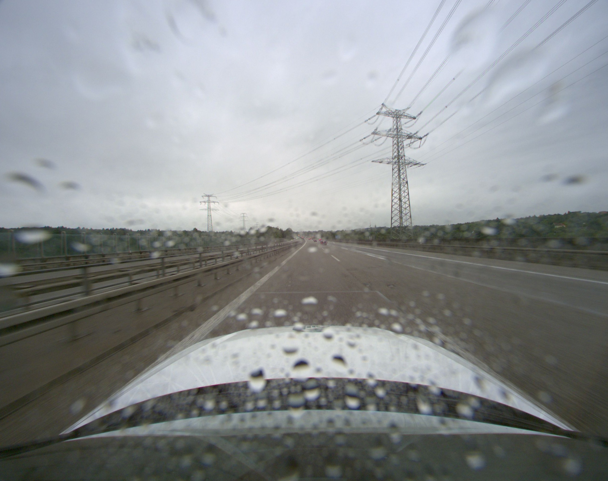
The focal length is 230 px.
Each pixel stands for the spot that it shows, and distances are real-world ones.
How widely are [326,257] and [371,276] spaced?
417 inches

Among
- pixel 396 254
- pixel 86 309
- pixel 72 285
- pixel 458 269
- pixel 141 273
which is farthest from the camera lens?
pixel 396 254

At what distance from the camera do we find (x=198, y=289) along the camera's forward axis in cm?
685

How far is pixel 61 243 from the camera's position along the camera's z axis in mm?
23184

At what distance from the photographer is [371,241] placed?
57.4 metres

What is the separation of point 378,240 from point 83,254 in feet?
161

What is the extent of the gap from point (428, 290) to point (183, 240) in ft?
157

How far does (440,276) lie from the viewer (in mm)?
8947

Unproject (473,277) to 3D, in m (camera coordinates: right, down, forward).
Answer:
(6.28, 1.42, 8.67)

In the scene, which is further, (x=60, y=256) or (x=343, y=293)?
(x=60, y=256)

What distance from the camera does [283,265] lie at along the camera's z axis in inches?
546

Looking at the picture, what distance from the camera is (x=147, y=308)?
4894 mm

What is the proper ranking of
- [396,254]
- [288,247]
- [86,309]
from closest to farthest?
1. [86,309]
2. [396,254]
3. [288,247]

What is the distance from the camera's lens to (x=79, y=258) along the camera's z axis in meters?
24.6

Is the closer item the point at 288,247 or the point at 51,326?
the point at 51,326

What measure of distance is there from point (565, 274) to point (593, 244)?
21.4ft

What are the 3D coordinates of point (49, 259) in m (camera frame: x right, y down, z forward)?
(-24.76, 1.96, 21.80)

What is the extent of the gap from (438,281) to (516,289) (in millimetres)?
2025

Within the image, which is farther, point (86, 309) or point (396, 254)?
point (396, 254)

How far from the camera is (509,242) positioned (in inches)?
698

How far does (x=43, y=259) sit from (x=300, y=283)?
91.1ft

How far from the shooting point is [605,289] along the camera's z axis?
6477mm

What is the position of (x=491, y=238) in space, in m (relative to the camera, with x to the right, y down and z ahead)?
(15.69, -0.08, 19.54)
